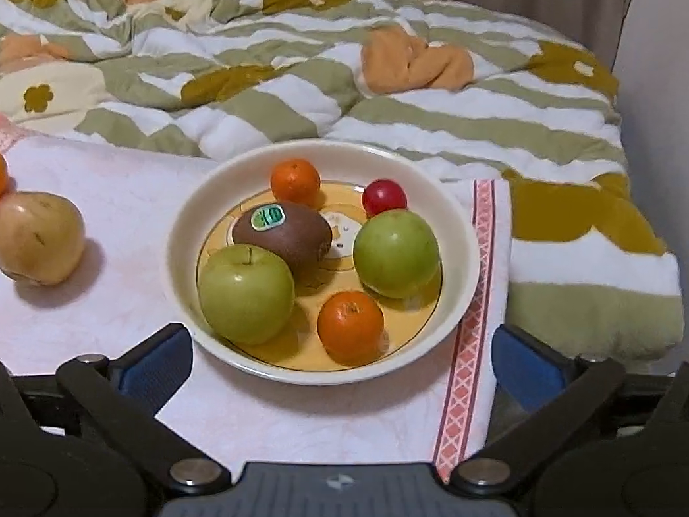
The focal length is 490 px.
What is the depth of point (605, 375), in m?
0.08
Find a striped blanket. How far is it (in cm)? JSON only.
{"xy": [259, 85], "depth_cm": 76.5}
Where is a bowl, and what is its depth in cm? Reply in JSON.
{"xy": [428, 329], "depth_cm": 27.9}
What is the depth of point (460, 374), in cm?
26.9
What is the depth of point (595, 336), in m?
0.43
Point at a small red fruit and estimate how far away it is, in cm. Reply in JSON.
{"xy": [384, 195], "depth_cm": 34.4}
